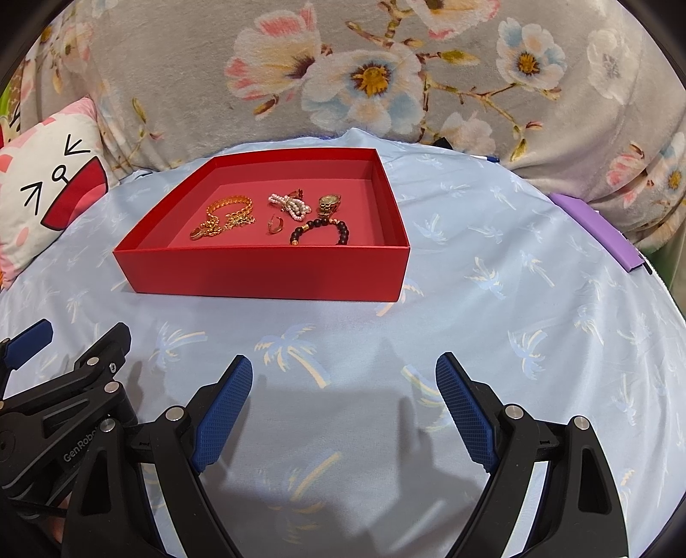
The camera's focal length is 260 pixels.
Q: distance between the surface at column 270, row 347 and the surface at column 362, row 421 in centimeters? 7.5 centimeters
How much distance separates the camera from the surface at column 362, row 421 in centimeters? 13.0 centimeters
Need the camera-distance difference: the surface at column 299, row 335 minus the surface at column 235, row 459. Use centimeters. 6.3 centimeters
